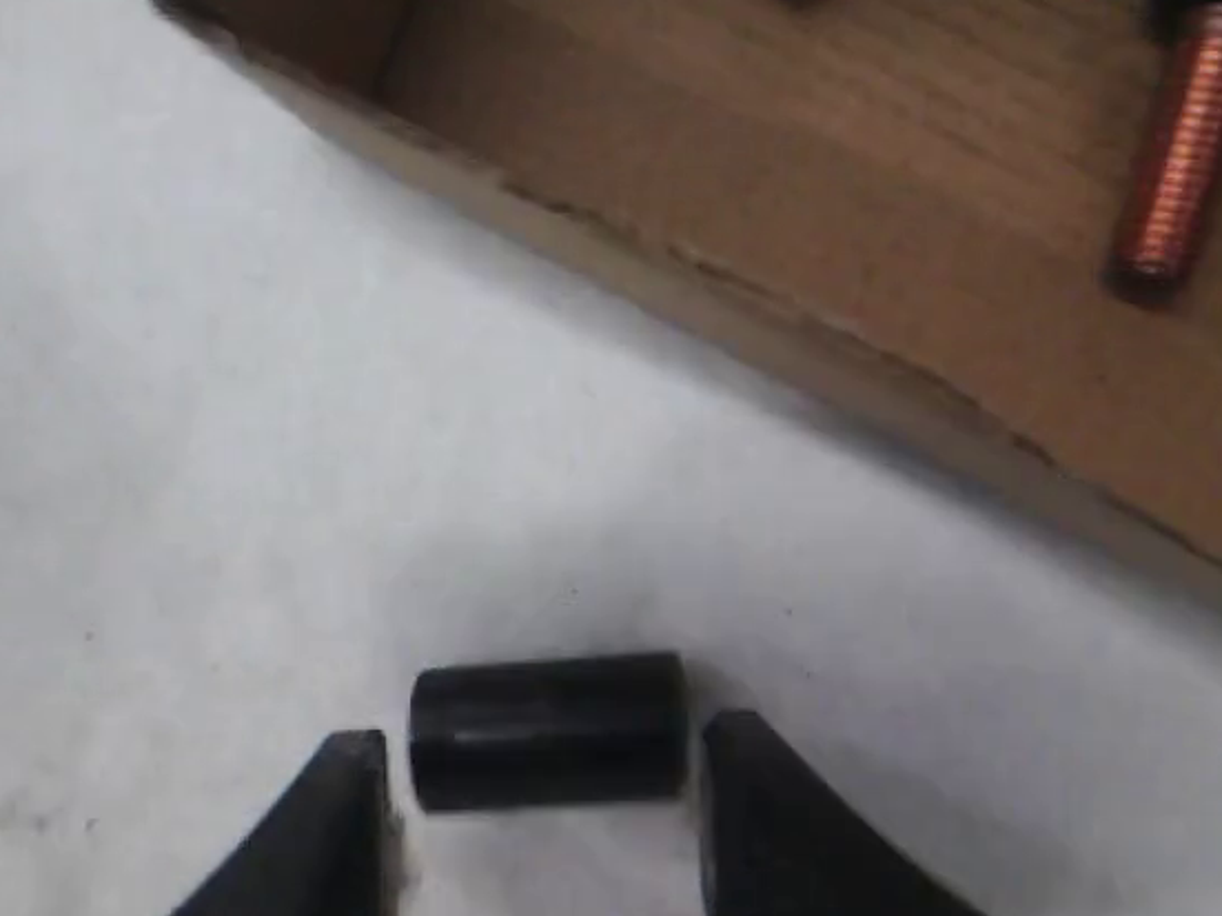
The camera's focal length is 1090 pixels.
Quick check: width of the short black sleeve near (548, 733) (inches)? 0.7 in.
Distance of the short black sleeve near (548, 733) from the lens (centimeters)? 12.6 cm.
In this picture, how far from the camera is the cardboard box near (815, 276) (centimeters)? 13.5 cm.
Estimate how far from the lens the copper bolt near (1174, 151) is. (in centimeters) 12.7 cm.
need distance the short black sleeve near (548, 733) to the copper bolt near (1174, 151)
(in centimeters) 9.9 cm.
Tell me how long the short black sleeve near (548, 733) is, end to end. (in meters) 0.033 m.
